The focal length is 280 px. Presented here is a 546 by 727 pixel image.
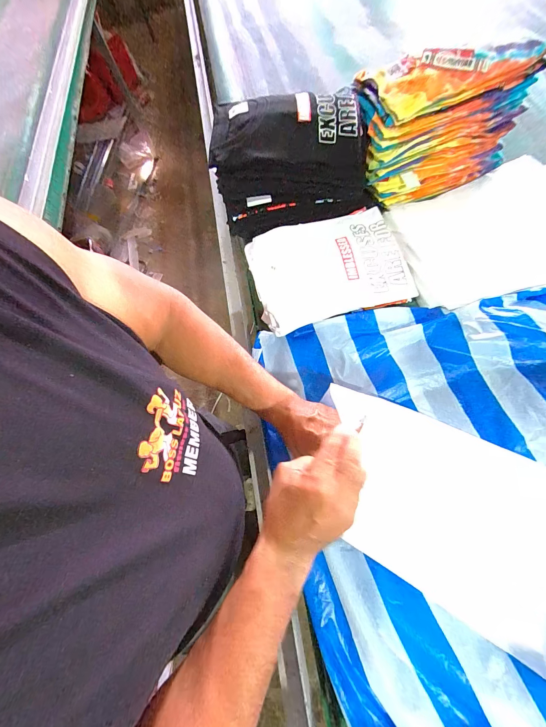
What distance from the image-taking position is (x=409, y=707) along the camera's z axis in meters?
0.333

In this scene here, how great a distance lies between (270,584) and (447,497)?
294 millimetres

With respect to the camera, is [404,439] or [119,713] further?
[404,439]

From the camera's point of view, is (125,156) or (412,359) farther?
(125,156)

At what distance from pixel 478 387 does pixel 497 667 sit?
357 millimetres

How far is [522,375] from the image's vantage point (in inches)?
18.15

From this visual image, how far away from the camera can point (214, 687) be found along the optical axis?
22.8 centimetres

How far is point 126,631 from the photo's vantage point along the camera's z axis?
6.52 inches

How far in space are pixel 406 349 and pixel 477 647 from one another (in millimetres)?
402

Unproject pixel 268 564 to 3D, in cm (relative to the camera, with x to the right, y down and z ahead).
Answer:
(-0.4, 19.4, 27.4)

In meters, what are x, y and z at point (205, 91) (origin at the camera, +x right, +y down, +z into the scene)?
(-0.210, -0.847, 0.884)

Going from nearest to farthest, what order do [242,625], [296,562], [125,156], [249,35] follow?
1. [242,625]
2. [296,562]
3. [249,35]
4. [125,156]

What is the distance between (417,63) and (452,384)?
1.956 feet

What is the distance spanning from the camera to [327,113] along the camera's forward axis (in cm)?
51.4

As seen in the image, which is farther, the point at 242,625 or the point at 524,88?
the point at 524,88

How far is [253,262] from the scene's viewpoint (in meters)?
0.586

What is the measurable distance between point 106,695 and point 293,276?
1.782 ft

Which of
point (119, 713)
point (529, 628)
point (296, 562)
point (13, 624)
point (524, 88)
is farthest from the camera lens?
point (524, 88)

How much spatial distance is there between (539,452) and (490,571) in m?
0.184

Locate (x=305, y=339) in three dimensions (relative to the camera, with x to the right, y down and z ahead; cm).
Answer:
(6.2, -4.6, 54.0)

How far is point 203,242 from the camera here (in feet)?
6.061

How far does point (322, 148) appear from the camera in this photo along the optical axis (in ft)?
1.713

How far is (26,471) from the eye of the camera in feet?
0.461
